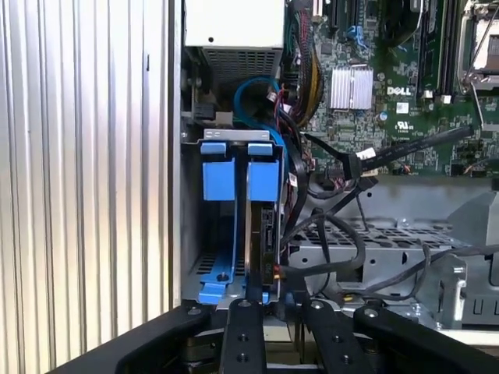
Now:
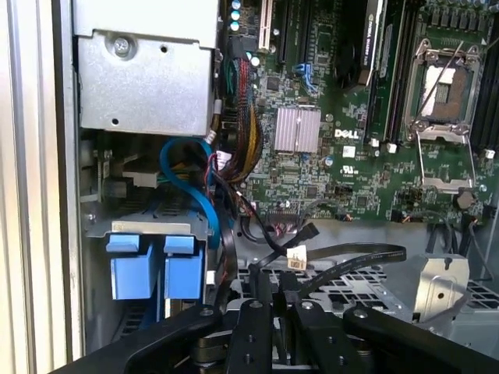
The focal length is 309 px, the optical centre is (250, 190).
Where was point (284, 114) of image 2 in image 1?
[338, 74]
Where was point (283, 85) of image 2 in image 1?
[336, 49]
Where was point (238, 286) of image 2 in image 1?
[301, 233]
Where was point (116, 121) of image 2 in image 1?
[212, 40]
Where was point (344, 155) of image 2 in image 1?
[397, 111]
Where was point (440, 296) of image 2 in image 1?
out of view
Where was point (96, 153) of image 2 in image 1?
[189, 81]
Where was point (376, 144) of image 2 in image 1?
[429, 95]
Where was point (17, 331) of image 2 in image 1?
[103, 285]
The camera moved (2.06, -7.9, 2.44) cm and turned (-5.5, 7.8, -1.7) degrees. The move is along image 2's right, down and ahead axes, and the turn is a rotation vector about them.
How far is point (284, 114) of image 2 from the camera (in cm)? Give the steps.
In image 1: (338, 74)
Lens distortion: small
Corrected for the turn = (338, 74) rotated by (5.5, -7.8, 1.7) degrees = (300, 45)
Parallax in y = 45 - 114 = -69 px
Pixels from centre = 45 - 190 = -145 px
Depth = (focal length * move down - pixels from centre * move ahead) / parallax = (309 * (-7.9) - (-145) * 2.44) / (-69) = (-2441.1 - (-353.8)) / (-69) = -2087.3 / (-69) = 30.3 cm
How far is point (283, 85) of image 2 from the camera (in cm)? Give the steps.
In image 1: (336, 49)
Lens distortion: small
Corrected for the turn = (336, 49) rotated by (5.5, -7.8, 1.7) degrees = (300, 18)
Parallax in y = 18 - 85 = -67 px
Pixels from centre = 18 - 190 = -172 px
Depth = (focal length * move down - pixels from centre * move ahead) / parallax = (309 * (-7.9) - (-172) * 2.44) / (-67) = (-2441.1 - (-419.68)) / (-67) = -2021.42 / (-67) = 30.2 cm
